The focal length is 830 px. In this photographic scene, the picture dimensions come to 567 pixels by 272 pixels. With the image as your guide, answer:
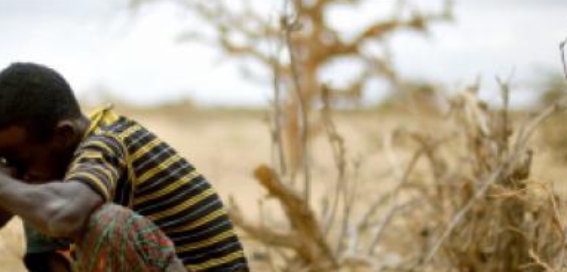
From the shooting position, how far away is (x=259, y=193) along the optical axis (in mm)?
9531

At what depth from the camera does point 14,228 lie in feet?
21.5

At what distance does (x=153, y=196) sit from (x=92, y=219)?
1.11ft

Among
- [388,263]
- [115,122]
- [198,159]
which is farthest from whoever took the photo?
[198,159]

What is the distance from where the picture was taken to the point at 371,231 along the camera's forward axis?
6.32 m

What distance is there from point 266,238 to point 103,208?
90.1 inches

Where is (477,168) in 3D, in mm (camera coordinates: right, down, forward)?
(988, 167, 4212)

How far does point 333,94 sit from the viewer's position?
10.3 metres

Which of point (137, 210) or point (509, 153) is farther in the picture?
point (509, 153)

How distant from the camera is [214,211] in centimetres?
216

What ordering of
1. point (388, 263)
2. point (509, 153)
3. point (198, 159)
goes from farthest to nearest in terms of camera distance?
point (198, 159), point (388, 263), point (509, 153)

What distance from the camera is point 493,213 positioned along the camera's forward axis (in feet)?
13.1

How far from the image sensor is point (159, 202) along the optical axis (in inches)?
83.0

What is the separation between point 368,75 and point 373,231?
3.66 meters

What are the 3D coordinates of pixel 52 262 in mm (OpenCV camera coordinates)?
(-598, 327, 2162)

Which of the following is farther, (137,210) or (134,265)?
(137,210)

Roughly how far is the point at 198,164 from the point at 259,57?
2.62 metres

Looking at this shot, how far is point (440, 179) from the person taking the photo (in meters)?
4.80

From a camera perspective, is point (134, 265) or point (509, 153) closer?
point (134, 265)

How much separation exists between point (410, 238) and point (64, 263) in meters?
3.86

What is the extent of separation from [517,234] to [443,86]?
179 cm

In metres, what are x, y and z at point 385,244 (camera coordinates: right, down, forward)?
(0.72, 0.77, 5.84)

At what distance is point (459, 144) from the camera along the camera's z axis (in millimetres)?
4861
